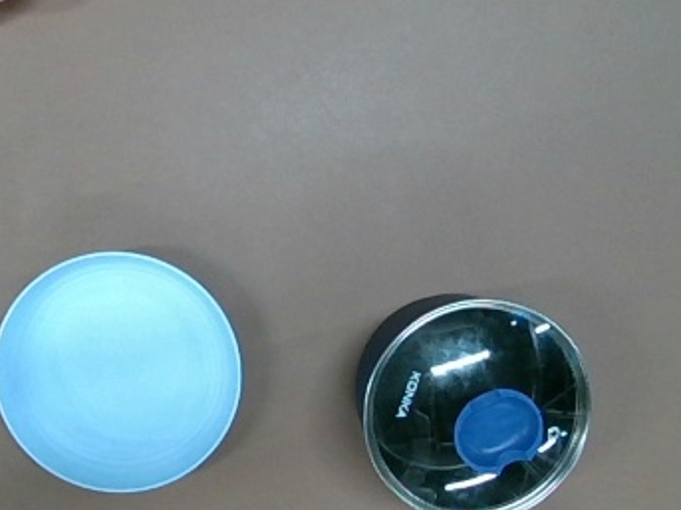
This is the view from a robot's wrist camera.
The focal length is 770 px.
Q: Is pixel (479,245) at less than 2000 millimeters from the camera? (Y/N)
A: Y
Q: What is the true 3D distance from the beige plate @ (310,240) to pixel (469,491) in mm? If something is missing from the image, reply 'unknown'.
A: unknown
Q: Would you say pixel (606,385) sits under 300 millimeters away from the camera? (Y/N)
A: N
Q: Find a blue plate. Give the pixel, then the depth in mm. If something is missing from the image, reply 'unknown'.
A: (118,372), 621 millimeters
